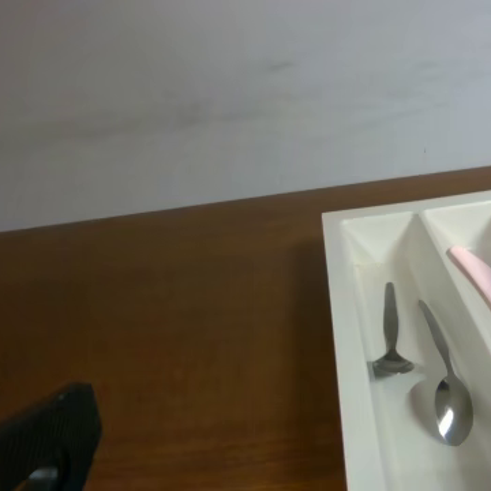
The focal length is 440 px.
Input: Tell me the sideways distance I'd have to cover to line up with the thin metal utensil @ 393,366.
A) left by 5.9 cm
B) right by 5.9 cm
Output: B)
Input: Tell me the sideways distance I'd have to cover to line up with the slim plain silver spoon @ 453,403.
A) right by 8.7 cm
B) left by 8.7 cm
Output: A)
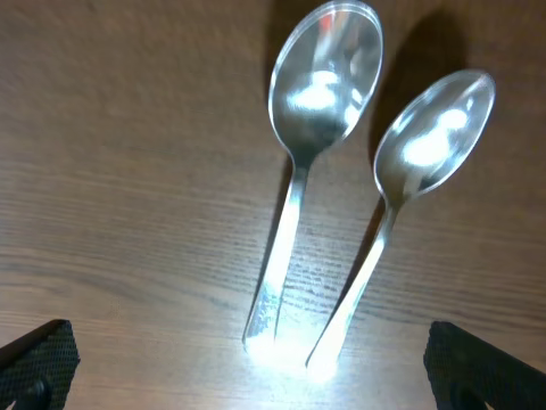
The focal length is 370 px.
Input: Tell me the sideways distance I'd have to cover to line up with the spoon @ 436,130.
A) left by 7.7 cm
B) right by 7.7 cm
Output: B)
